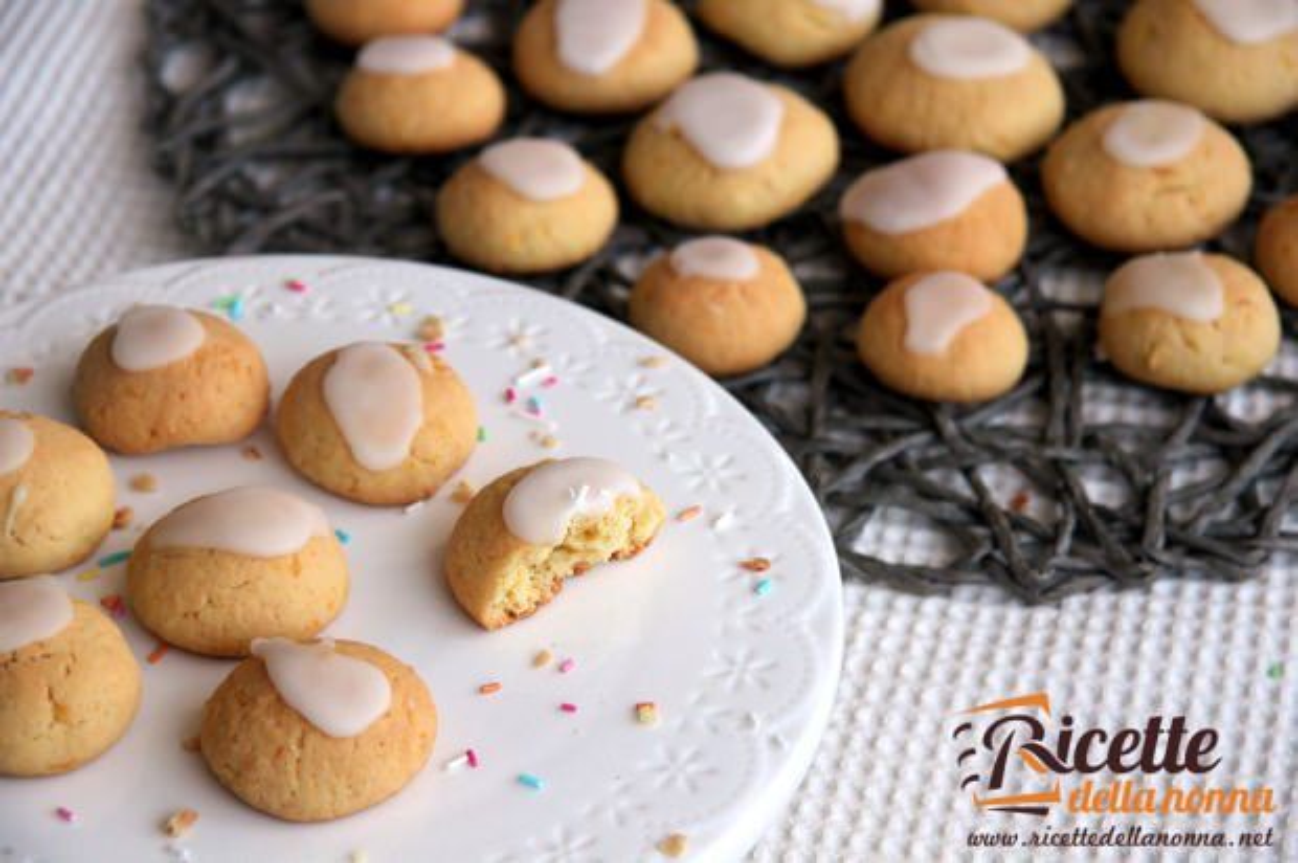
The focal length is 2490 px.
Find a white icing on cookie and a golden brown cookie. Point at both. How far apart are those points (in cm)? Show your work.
White icing on cookie: pixel (241, 524), depth ≈ 47.3 cm
Golden brown cookie: pixel (545, 535), depth ≈ 47.6 cm
Offset across the image ≈ 5.8 cm
Depth offset = 47.6 − 47.3 = 0.3 cm
Distance = √(offset across the image² + depth offset²) = √(5.8² + 0.3²) = 5.8 cm
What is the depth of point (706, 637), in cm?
47.3
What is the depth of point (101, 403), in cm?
51.0
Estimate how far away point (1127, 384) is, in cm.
58.6
